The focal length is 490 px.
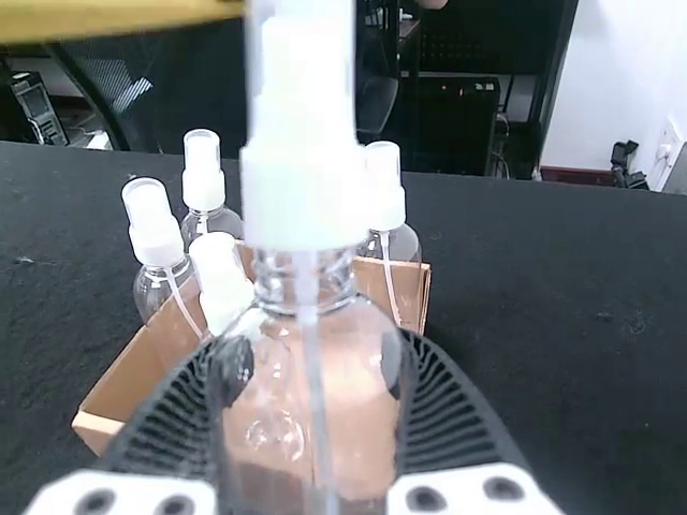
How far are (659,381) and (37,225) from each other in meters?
0.494

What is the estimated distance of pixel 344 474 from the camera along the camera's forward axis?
10.5 centimetres

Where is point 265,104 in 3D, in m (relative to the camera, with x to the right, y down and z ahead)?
(-0.014, -0.028, 0.092)

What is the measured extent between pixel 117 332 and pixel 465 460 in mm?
304

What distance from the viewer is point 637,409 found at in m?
0.267

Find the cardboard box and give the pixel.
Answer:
[400, 282]

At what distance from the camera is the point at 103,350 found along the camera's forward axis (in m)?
0.321

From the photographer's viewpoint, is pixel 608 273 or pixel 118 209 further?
pixel 118 209

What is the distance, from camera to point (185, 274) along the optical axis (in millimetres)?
230

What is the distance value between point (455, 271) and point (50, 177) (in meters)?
0.425

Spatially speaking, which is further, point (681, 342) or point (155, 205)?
point (681, 342)

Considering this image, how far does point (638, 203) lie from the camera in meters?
0.397

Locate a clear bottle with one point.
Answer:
(311, 413)

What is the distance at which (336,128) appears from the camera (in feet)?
0.310

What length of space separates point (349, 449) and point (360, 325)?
2.6 centimetres

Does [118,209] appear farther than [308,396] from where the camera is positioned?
Yes

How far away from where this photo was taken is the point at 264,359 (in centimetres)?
10.3

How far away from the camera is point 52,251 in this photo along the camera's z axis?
0.410 meters

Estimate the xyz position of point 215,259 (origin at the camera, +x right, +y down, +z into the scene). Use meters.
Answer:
(-0.045, 0.002, 0.180)
